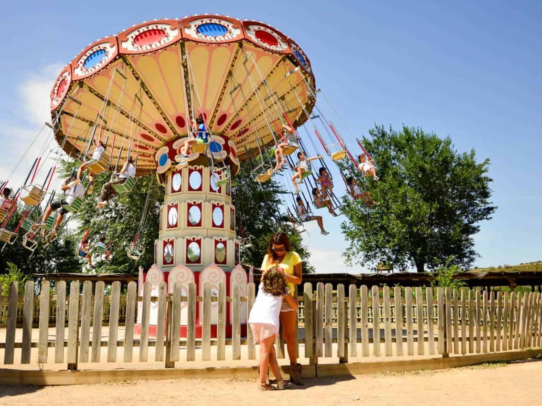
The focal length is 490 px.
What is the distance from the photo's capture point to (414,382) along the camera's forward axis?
253 inches

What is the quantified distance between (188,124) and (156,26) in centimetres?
247

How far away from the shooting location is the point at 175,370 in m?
6.43

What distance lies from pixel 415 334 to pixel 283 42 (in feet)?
28.3

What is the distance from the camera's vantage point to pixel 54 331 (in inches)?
677

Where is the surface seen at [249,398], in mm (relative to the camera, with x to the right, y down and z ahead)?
(-236, 2190, 5471)

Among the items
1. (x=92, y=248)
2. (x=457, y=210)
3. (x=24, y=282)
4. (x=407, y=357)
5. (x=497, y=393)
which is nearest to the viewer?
(x=497, y=393)

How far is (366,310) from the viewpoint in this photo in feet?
23.7

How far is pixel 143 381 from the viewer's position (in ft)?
20.5

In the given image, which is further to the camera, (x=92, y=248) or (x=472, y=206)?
(x=472, y=206)

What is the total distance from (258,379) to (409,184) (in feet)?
89.1

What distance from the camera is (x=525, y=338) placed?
9479 mm

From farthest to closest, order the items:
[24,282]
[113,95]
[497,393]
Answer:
[24,282] > [113,95] > [497,393]

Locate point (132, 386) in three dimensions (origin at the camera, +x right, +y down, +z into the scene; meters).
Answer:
(-1.71, 2.27, 6.02)

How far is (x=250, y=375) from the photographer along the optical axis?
655 centimetres

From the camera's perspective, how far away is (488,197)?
31.6 metres

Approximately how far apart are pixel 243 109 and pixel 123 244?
15159mm

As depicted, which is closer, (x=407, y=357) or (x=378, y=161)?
(x=407, y=357)

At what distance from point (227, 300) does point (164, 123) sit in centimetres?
833

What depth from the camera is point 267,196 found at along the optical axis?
2889 centimetres

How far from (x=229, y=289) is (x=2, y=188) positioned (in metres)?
6.34

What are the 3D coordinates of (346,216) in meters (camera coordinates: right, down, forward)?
(5.07, 0.90, 32.86)
